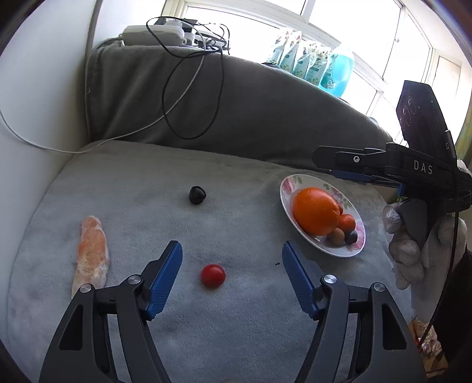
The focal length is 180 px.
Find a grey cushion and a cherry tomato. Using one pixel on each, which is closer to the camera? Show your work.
Grey cushion: pixel (147, 188), depth: about 23.8 cm
Cherry tomato: pixel (213, 275), depth: about 16.4 cm
Comparison: 16.4 < 23.8
Closer: cherry tomato
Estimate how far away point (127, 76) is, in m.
0.227
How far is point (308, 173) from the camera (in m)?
0.397
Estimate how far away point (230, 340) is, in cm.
12.8
